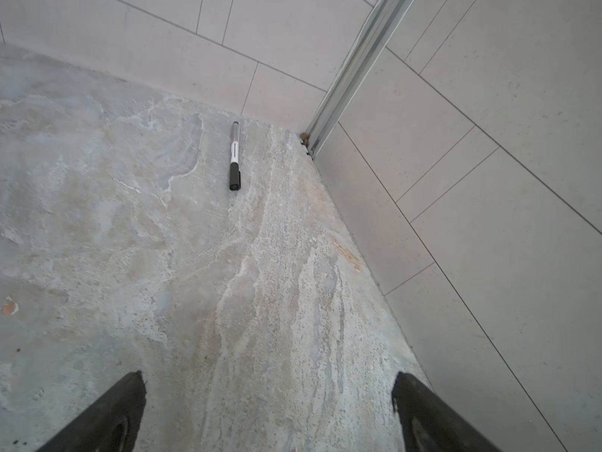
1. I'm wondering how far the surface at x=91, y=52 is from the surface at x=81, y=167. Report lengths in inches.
7.9 inches
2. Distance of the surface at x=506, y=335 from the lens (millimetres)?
272 millimetres
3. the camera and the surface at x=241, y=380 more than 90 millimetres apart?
yes
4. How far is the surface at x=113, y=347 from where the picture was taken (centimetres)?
14.5 centimetres
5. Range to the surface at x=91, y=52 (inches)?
12.0 inches
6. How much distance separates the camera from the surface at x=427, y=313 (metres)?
0.332 metres
